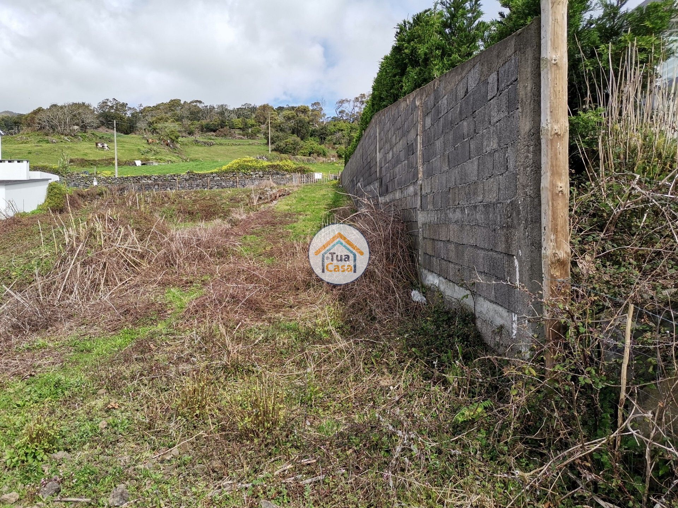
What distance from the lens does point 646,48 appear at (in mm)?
2510

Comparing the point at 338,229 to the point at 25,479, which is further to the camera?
the point at 338,229

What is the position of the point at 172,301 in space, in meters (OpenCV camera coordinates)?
(-2.32, 0.66, 5.22)

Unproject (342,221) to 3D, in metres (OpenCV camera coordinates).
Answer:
(0.05, -0.48, 5.56)

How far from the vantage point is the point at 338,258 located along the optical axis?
211 inches

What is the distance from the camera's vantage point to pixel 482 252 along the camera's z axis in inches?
112

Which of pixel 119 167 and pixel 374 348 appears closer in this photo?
pixel 374 348

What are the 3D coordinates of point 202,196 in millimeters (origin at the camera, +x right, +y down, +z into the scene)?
(-5515, -2333, 15195)

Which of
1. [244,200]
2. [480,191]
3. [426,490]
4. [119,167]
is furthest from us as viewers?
[119,167]

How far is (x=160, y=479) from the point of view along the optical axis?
2068mm

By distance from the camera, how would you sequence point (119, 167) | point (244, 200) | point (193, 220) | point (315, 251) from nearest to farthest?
point (315, 251) < point (193, 220) < point (244, 200) < point (119, 167)

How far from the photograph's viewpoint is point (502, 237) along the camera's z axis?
2.54 m

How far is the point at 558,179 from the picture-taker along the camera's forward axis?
6.75ft

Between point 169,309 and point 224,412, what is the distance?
2.77 metres

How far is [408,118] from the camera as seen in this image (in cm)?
479

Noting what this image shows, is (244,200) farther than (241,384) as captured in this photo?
Yes

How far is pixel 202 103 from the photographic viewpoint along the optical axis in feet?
207

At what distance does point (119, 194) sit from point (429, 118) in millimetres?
15262

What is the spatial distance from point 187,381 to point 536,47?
3280 mm

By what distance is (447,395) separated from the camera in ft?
8.07

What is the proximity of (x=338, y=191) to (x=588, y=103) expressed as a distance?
550 inches

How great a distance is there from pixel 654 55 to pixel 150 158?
39517 mm

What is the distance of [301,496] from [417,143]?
3753mm
